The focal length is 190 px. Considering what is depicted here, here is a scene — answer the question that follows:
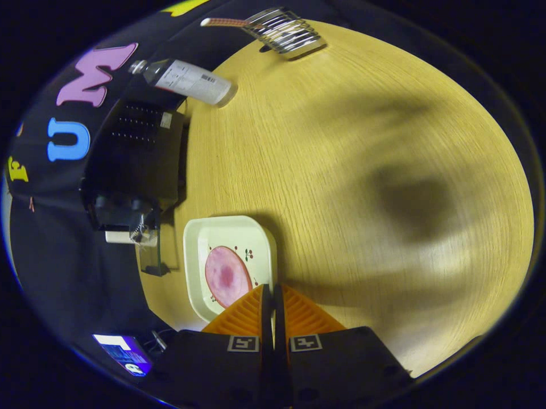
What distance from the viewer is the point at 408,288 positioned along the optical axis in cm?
9.5

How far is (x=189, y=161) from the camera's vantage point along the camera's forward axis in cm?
32.3

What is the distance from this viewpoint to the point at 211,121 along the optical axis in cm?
27.7

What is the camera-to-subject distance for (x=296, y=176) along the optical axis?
165 mm

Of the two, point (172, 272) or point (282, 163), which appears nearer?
point (282, 163)

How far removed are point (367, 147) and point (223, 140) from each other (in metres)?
0.197

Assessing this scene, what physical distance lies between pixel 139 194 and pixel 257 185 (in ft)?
0.627

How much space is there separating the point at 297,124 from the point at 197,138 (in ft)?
0.739

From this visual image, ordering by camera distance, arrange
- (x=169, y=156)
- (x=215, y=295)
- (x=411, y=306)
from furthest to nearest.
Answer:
(x=169, y=156)
(x=215, y=295)
(x=411, y=306)

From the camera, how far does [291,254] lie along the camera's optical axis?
0.166 m

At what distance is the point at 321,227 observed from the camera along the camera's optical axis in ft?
0.483

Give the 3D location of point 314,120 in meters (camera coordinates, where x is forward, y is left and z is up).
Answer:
(0.150, -0.038, 0.088)

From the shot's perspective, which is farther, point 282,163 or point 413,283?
point 282,163

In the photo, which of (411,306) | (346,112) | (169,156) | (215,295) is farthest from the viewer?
(169,156)

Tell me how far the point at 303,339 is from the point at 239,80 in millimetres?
358

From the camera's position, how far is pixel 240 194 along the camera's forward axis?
0.214 metres

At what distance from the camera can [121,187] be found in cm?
21.0

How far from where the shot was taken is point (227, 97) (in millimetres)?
242

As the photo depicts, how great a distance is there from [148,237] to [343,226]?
0.373 metres

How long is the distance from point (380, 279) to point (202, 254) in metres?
0.209

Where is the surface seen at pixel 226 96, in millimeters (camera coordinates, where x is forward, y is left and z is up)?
(240, 72, 195)

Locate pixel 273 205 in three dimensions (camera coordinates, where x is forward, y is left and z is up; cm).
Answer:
(18.2, 0.0, -0.1)

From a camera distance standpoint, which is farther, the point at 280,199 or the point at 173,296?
the point at 173,296
